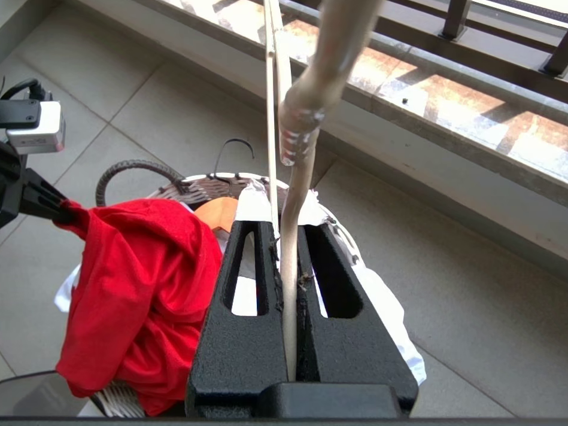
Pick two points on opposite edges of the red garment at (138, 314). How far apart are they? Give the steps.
Real span ≈ 22.4 cm
Endpoints: (137, 199), (140, 403)
Span in the image = √((140 − 137)² + (403 − 199)²) = 204 px
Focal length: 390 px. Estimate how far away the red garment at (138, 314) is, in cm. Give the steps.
Depth = focal length × real span ÷ span in the image = 390 × 22.4 ÷ 204 = 42.8 cm
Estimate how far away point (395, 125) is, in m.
0.58
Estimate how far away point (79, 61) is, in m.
1.20
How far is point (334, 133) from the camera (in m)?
0.77
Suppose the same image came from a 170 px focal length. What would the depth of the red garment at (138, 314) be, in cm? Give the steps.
Depth = focal length × real span ÷ span in the image = 170 × 22.4 ÷ 204 = 18.7 cm
